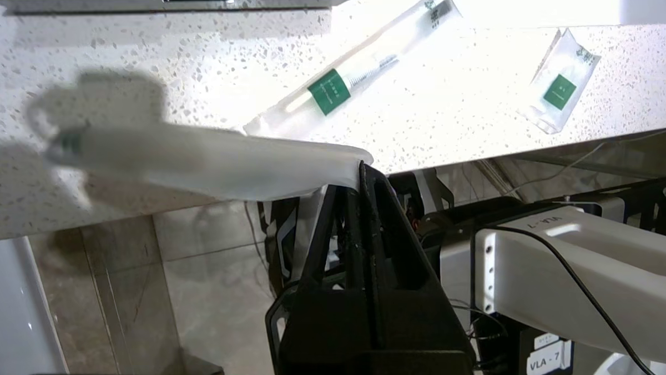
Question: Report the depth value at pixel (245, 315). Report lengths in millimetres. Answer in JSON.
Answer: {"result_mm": 1322}

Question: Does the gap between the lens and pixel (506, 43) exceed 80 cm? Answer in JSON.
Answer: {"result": false}

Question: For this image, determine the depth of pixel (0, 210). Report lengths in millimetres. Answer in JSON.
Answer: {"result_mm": 246}

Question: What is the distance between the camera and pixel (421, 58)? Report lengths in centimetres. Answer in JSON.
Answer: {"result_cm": 33.6}

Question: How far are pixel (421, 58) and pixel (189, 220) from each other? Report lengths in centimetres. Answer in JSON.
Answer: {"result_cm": 100.9}

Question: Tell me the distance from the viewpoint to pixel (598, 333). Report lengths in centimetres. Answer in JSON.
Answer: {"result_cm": 38.5}

